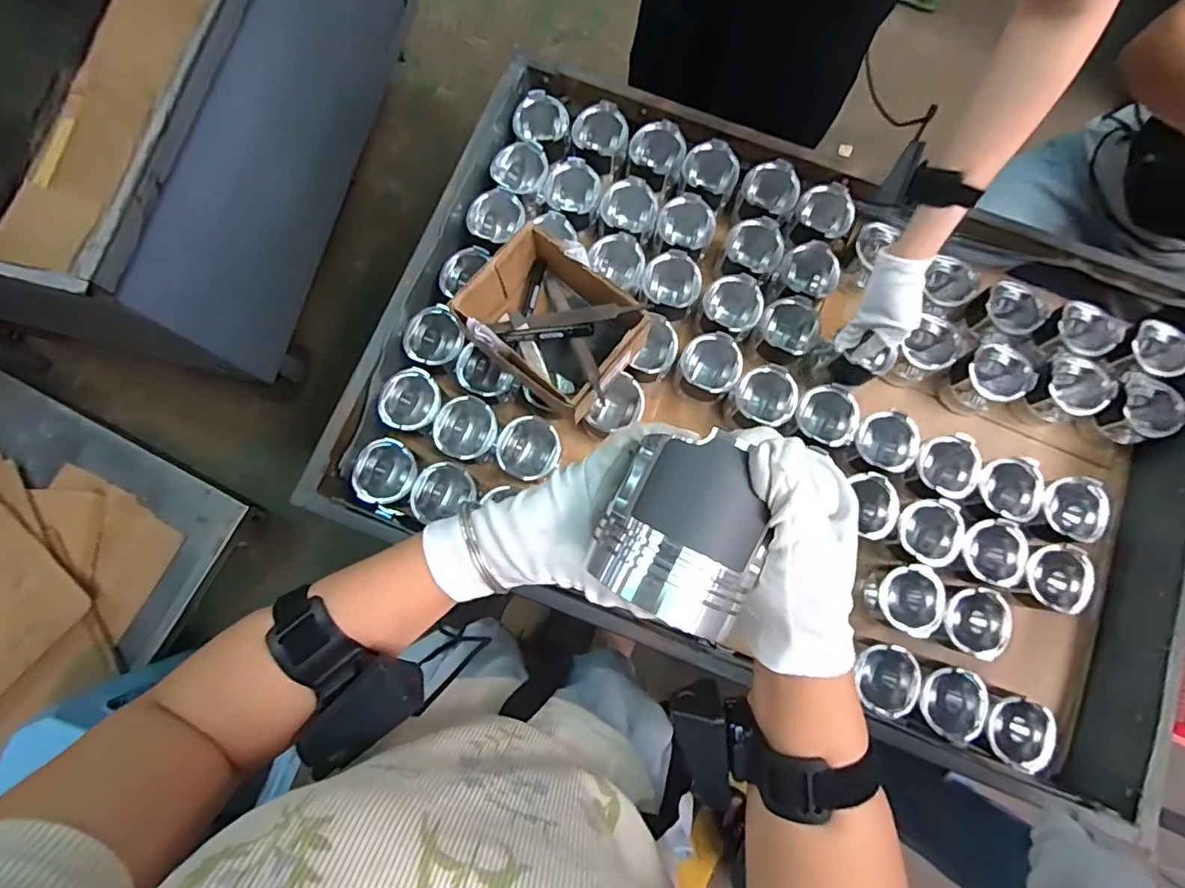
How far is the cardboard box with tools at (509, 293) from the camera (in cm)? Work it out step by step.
Endpoints: (485, 263), (612, 377)
Real span ≈ 22.1 cm
Span in pixels = √((612 − 485)² + (377 − 263)²) = 171 px
Focal length ≈ 560 px
Depth = focal length × real span / span in pixels = 560 × 22.1 / 171 = 72.4 cm
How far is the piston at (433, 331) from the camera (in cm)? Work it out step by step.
Endpoints: (401, 338), (465, 338)
Real span ≈ 9.0 cm
Span in pixels = 465 − 401 = 64 px
Depth = focal length × real span / span in pixels = 560 × 9.0 / 64 = 78.8 cm
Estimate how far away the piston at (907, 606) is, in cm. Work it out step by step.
Endpoints: (858, 598), (946, 598)
Real span ≈ 11.8 cm
Span in pixels = 946 − 858 = 88 px
Depth = focal length × real span / span in pixels = 560 × 11.8 / 88 = 75.1 cm
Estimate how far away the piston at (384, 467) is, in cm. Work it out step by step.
Endpoints: (351, 471), (418, 471)
Real span ≈ 9.1 cm
Span in pixels = 418 − 351 = 67 px
Depth = focal length × real span / span in pixels = 560 × 9.1 / 67 = 76.1 cm
